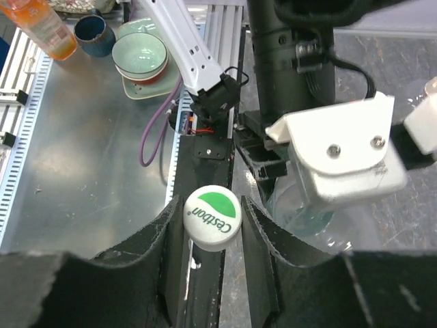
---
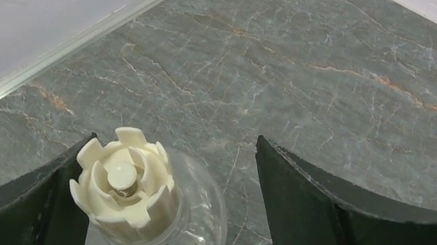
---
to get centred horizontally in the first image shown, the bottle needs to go right.
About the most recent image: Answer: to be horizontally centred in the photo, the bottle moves right.
